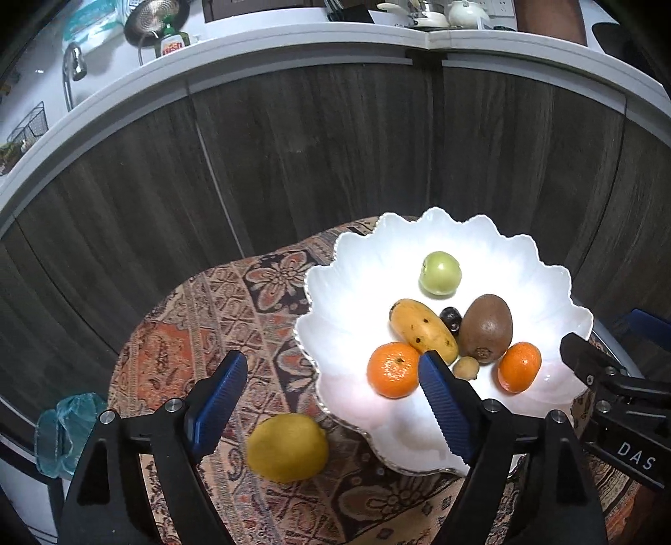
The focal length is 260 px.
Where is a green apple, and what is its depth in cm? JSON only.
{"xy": [440, 273], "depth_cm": 25.2}
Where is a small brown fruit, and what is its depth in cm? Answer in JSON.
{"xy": [466, 368], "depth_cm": 19.3}
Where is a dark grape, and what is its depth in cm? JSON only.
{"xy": [451, 320], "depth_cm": 22.6}
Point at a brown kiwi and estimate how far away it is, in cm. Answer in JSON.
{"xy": [487, 327], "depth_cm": 18.6}
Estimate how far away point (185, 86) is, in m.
0.238
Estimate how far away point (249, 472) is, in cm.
17.0
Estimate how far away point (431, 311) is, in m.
0.216
